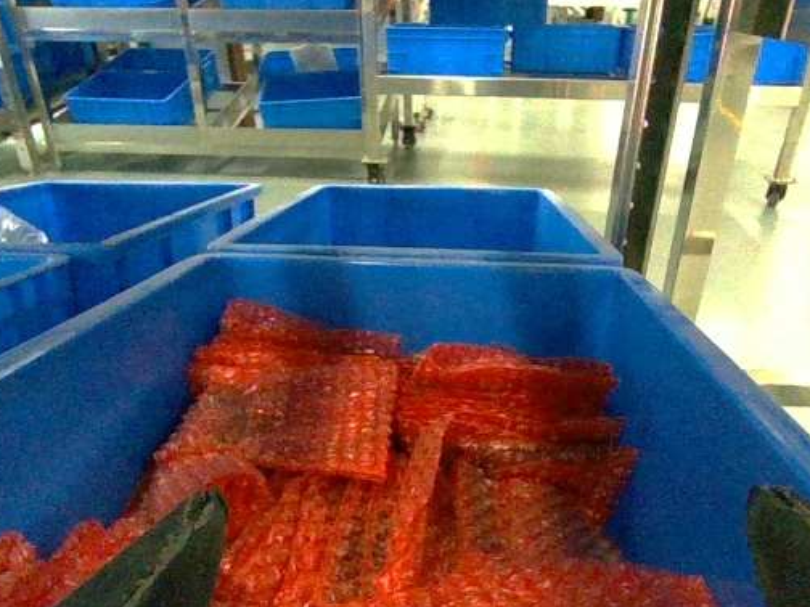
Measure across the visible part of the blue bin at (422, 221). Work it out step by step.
Physical size ≈ 34.7 cm
Edge pixels: (260, 217), (591, 227)
Size in the image = √((591 - 260)² + (227 - 217)²) = 331 px
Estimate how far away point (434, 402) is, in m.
0.42
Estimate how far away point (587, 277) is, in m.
0.50
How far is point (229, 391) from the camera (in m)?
0.43
